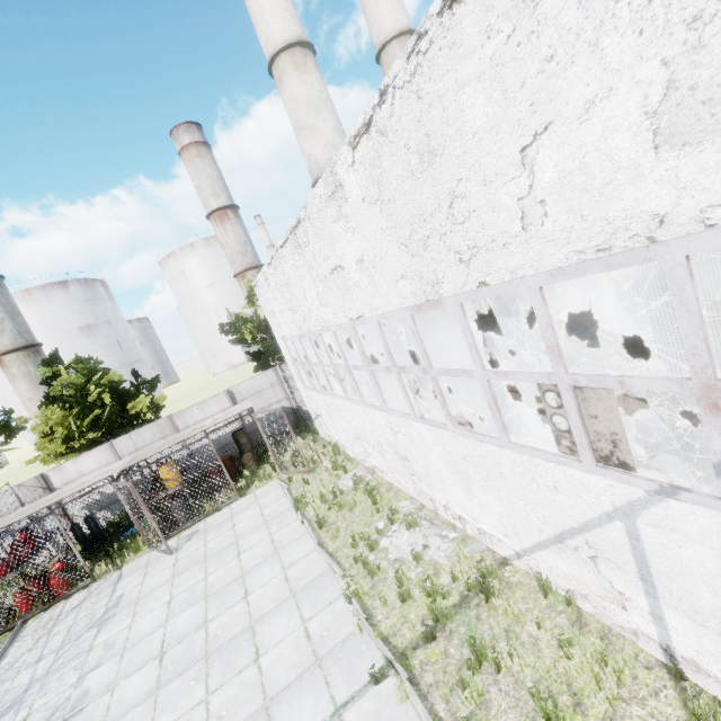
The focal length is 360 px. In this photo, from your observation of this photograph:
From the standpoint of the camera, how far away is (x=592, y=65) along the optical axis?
8.73 ft

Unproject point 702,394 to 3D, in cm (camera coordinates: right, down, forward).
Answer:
(283, 28, 298)

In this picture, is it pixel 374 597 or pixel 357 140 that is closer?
pixel 357 140

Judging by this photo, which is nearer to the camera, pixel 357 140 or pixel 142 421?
pixel 357 140

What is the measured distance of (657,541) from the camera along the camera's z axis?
3.90 metres

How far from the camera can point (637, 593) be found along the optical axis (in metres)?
4.46

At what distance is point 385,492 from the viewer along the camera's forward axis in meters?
10.8

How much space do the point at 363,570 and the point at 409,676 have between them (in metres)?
2.74

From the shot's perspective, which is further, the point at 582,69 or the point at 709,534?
the point at 709,534

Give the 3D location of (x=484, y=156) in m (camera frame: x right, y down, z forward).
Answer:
(1.28, -2.11, 3.72)

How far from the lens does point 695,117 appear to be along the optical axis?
2320 mm

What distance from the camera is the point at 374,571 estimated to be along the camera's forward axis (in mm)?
7789

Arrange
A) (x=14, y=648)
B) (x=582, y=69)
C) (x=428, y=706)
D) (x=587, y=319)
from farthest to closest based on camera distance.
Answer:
(x=14, y=648) → (x=587, y=319) → (x=428, y=706) → (x=582, y=69)

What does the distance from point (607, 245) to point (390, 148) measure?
3117mm

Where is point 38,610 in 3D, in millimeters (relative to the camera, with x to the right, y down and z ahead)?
(-10748, 8339, 12047)

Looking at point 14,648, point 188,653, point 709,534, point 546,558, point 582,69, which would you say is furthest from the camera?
point 14,648

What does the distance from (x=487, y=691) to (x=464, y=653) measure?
0.60m

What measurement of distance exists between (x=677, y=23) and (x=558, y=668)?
691cm

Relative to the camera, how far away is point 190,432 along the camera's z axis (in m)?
14.9

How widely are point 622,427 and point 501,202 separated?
268 centimetres

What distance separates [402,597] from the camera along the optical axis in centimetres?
687

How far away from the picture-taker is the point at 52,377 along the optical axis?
62.0 ft

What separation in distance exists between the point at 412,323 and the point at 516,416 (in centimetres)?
302
